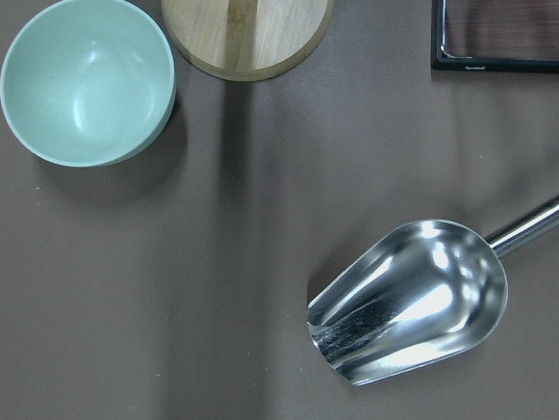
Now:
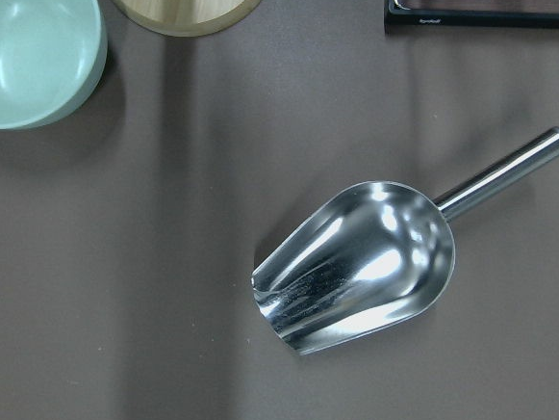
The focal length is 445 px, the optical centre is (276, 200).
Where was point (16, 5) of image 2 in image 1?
[94, 53]
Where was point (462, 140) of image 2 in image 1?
[508, 179]
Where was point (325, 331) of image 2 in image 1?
[378, 363]
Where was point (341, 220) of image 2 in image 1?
[392, 256]
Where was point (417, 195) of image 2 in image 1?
[468, 232]
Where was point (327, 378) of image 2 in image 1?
[378, 410]
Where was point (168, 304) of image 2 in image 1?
[224, 333]
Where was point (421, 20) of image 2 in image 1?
[467, 67]
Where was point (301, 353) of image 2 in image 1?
[354, 383]
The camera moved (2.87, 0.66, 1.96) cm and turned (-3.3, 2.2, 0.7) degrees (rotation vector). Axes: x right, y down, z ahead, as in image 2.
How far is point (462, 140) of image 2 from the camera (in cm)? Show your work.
In image 1: (508, 179)
Lens distortion: small
With the camera's turn undone = (508, 179) rotated by (3.3, -2.2, -0.7) degrees = (487, 151)
Shift in x = 487 − 462 = 25 px
Pixels from centre = 487 − 276 = 211 px
Depth = (focal length × move right − pixels from centre × move ahead) / shift = (445 × 2.87 − 211 × 1.96) / 25 = (1277.15 − 413.56) / 25 = 863.59 / 25 = 34.5 cm
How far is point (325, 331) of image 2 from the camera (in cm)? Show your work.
In image 1: (378, 363)
Lens distortion: small
With the camera's turn undone = (378, 363) rotated by (3.3, -2.2, -0.7) degrees = (360, 332)
Shift in x = 360 − 325 = 35 px
Pixels from centre = 360 − 276 = 84 px
Depth = (focal length × move right − pixels from centre × move ahead) / shift = (445 × 2.87 − 84 × 1.96) / 35 = (1277.15 − 164.64) / 35 = 1112.51 / 35 = 31.8 cm
